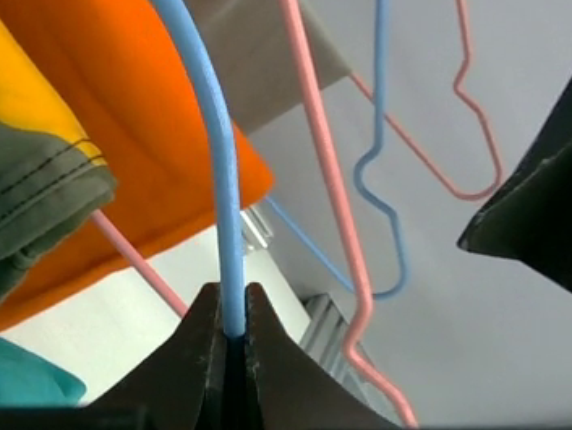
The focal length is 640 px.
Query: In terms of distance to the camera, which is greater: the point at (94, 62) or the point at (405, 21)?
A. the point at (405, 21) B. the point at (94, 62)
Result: A
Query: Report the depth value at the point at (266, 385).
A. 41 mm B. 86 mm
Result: B
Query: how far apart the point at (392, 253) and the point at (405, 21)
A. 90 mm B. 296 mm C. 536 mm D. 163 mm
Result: B
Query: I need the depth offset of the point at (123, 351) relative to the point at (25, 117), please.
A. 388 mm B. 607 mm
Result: A
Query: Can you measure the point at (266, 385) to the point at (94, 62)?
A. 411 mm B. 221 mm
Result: B
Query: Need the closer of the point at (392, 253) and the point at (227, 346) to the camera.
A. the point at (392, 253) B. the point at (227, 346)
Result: B
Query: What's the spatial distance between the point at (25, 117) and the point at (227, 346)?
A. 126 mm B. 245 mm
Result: A
